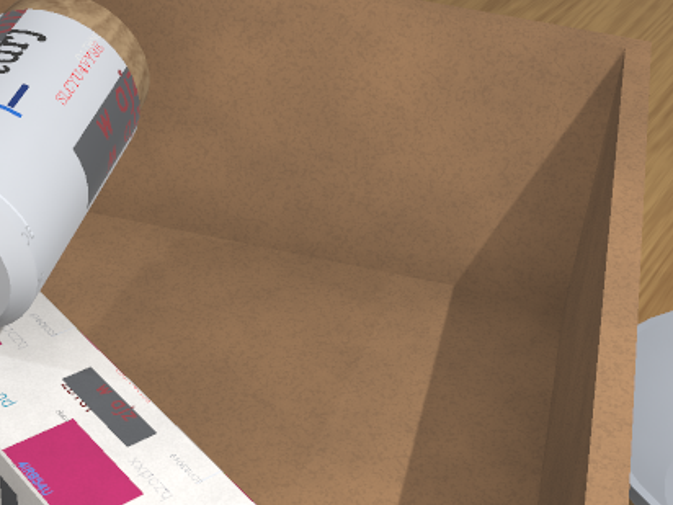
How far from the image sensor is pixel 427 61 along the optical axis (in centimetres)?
47.8

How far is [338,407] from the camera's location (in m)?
0.463

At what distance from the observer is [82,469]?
0.374 metres

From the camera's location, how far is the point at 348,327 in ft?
1.645

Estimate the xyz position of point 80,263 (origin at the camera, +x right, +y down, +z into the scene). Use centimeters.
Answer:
(-10.2, 0.5, 52.0)

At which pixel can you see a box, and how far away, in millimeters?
[85,468], 375 millimeters

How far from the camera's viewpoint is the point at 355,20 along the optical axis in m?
0.475

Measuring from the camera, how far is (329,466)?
43.8 centimetres

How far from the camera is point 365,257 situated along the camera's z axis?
1.746 ft

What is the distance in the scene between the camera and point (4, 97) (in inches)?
16.11
